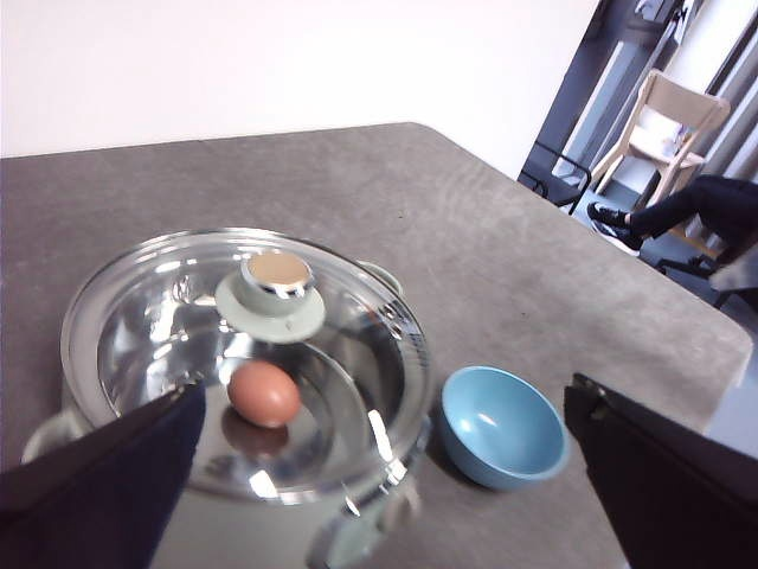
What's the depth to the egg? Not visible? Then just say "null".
15.9 in.
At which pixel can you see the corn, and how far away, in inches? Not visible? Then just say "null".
null
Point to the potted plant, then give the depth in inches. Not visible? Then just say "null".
null
